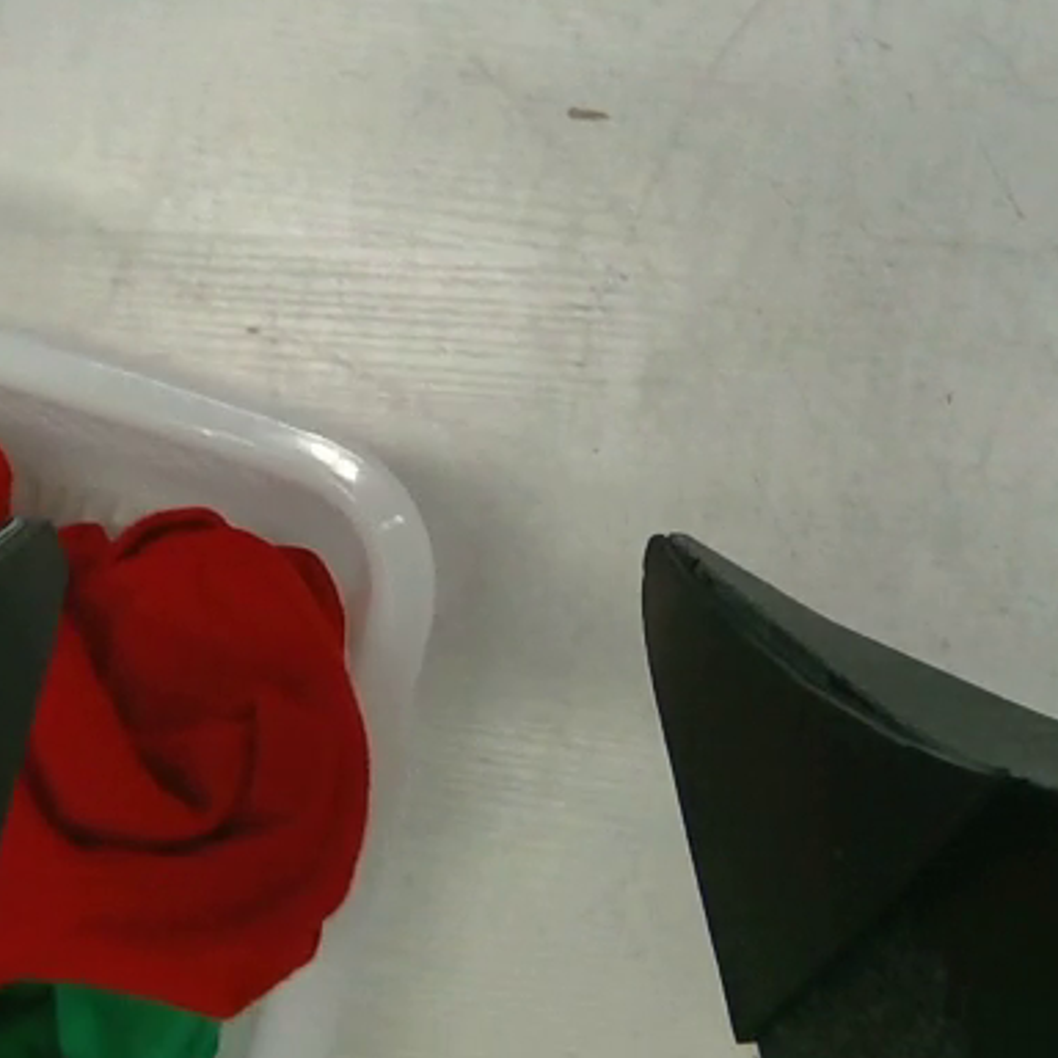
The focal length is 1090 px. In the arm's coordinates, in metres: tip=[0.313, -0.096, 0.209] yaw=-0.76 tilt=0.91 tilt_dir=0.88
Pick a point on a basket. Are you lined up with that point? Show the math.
Basket: at (384, 513)
Where the gripper would land, going straight down: (405, 515)
Gap right in the picture ≈ -0.005 m
Gap up in the picture ≈ 0.001 m
Picture right, in the arm's axes = (cos(yaw), sin(yaw)) = (cos(-0.76), sin(-0.76)) = (0.725, -0.689)
Picture up, in the arm's axes = (-sin(yaw), cos(yaw)) = (0.689, 0.725)
Move = gap right × picture right + gap up × picture up = -0.005 × (0.725, -0.689) + 0.001 × (0.689, 0.725) = (-0.003, 0.004) m
New position = tip + move = (0.313, -0.096) + (-0.003, 0.004) = (0.310, -0.092) m
Length of the move = √((-0.003)² + 0.004²) = 0.005 m
Lined up (within 0.02 m)? 0.005 < 0.02, so yes
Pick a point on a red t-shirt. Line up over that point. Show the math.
Red t-shirt: at (183, 761)
Where the gripper would land, going straight down: (405, 515)
Gap right in the picture ≈ -0.039 m
Gap up in the picture ≈ -0.046 m
Picture right, in the arm's axes = (cos(yaw), sin(yaw)) = (cos(-0.76), sin(-0.76)) = (0.725, -0.689)
Picture up, in the arm's axes = (-sin(yaw), cos(yaw)) = (0.689, 0.725)
Move = gap right × picture right + gap up × picture up = -0.039 × (0.725, -0.689) + (-0.046) × (0.689, 0.725) = (-0.060, -0.006) m
New position = tip + move = (0.313, -0.096) + (-0.060, -0.006) = (0.253, -0.102) m
Length of the move = √((-0.060)² + (-0.006)²) = 0.060 m
Lined up already (within 0.02 m)? 0.060 ≥ 0.02, so no
